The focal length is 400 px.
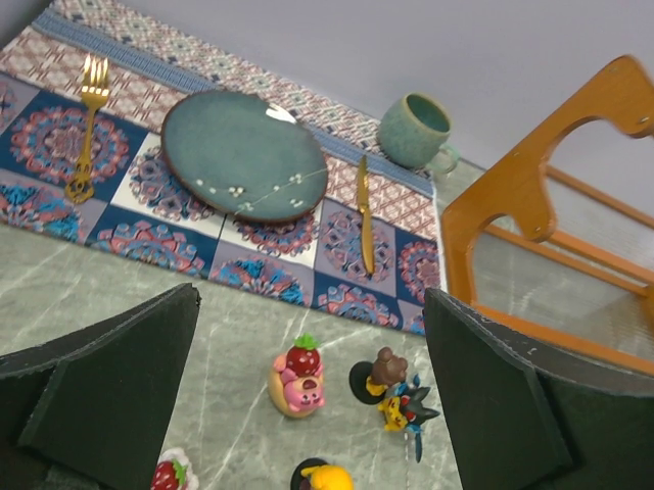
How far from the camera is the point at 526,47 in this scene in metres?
0.60

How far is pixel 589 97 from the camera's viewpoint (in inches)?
17.41

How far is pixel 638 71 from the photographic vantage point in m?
0.40

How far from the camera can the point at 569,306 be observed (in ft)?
2.20

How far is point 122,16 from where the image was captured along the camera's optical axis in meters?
0.56

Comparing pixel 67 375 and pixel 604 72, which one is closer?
pixel 67 375

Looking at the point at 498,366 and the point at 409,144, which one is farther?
the point at 409,144

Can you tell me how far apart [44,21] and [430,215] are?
583 millimetres

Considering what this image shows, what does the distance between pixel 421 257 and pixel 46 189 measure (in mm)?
456

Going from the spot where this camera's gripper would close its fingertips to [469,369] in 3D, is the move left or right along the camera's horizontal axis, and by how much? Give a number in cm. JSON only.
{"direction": "right", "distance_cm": 4.2}

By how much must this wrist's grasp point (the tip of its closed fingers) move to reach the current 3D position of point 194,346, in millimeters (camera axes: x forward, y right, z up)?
(228, -118, -76)

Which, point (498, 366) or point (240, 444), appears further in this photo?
point (240, 444)

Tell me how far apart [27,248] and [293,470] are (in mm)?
313

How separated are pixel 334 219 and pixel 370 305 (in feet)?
0.42

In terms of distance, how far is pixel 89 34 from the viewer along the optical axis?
518mm

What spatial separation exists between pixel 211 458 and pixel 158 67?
49.1 centimetres

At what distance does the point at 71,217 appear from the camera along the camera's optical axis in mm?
384

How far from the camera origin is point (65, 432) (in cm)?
7.4

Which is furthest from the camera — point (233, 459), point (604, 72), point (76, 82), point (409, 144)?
point (409, 144)

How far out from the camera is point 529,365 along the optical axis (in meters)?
0.08

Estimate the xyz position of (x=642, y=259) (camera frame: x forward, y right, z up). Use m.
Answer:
(0.555, 0.444, -0.017)

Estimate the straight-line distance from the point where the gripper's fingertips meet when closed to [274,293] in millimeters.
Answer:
290

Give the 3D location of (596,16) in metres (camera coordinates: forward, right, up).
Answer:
(0.558, 0.382, 0.326)

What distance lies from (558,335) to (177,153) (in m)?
0.58

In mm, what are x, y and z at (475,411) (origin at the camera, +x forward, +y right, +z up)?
(95, 36, -40)

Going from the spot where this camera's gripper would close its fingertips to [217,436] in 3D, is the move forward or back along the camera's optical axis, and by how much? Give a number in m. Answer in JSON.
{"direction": "forward", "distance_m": 0.197}

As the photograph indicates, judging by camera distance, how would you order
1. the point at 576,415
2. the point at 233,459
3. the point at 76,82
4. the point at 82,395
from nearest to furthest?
the point at 576,415 → the point at 82,395 → the point at 233,459 → the point at 76,82
